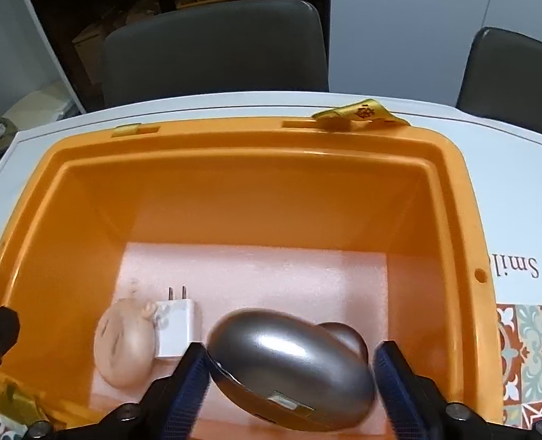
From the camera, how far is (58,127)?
1.629ft

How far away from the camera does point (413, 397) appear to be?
0.233 ft

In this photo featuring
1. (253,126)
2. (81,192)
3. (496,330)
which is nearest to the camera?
(496,330)

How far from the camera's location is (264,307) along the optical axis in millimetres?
264

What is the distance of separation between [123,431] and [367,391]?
7.3cm

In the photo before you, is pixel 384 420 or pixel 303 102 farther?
pixel 303 102

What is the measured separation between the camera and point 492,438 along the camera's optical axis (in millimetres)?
54

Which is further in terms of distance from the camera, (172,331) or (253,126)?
(172,331)

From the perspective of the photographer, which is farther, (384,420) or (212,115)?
(212,115)

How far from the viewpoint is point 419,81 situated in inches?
30.36

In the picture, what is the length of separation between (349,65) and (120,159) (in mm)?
724

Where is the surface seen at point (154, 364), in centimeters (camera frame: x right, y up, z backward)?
(-9.7, -11.3, -23.1)

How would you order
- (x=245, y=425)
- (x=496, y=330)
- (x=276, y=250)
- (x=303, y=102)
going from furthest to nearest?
(x=303, y=102)
(x=276, y=250)
(x=245, y=425)
(x=496, y=330)

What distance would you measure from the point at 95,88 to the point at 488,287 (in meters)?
1.261

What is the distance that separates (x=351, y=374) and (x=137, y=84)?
0.555m

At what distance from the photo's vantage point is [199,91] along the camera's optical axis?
501 millimetres

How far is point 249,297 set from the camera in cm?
27.0

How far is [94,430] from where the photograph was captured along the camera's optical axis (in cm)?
6.1

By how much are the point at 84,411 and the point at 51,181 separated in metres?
0.173

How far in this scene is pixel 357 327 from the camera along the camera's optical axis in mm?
245

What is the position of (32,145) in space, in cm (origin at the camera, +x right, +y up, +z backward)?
(-45.3, 15.9, -48.5)

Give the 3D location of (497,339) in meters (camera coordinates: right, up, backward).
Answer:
(0.097, -0.048, -0.107)

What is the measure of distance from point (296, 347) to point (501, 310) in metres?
0.271
